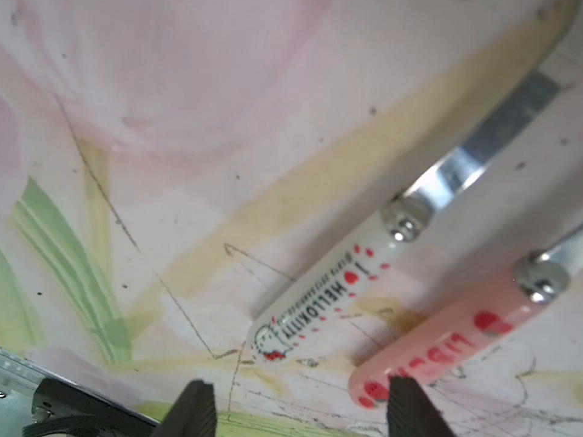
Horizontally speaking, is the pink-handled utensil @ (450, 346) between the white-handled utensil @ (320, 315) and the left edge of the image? no
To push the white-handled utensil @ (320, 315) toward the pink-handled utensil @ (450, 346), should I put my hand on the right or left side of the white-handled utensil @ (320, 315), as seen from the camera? left
